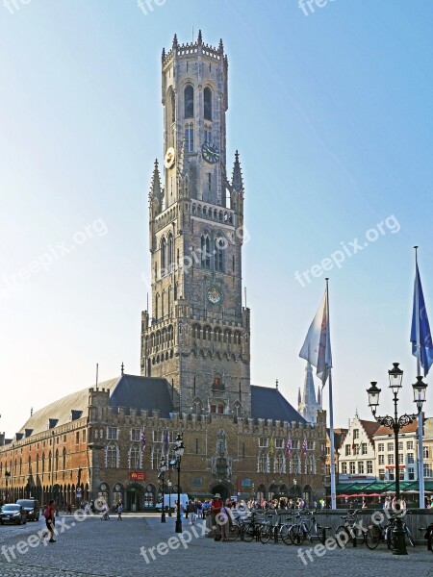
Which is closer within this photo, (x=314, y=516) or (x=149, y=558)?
(x=149, y=558)

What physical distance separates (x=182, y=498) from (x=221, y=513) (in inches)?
1844

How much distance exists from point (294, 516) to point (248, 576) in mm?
14161

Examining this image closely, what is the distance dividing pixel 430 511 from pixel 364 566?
7.04 metres

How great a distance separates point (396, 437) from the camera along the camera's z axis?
2752 cm

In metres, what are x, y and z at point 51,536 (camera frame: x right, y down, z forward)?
(-6.50, 9.75, 31.39)

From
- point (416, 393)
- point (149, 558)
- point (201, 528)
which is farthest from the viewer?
point (201, 528)

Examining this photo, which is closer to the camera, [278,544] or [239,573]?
[239,573]

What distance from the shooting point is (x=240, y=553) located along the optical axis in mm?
25984

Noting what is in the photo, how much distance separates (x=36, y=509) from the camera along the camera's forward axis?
2282 inches

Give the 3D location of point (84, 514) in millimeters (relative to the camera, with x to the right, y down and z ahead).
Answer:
(-12411, 21257, 74812)

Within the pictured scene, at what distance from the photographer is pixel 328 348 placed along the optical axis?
1517 inches

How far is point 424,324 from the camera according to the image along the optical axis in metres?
35.3

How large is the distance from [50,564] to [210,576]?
18.1ft

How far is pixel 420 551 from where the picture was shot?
83.8 ft

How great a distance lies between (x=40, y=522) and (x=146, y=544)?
90.0 ft

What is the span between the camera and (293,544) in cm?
3031

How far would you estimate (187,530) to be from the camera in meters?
42.7

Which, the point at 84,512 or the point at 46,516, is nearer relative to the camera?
the point at 46,516

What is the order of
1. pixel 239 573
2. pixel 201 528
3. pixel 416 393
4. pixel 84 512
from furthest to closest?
pixel 84 512 → pixel 201 528 → pixel 416 393 → pixel 239 573

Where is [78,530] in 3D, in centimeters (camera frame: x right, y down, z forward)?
(-746, 1307, 4306)

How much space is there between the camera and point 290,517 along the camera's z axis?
32625 mm

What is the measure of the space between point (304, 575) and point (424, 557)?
20.6 ft
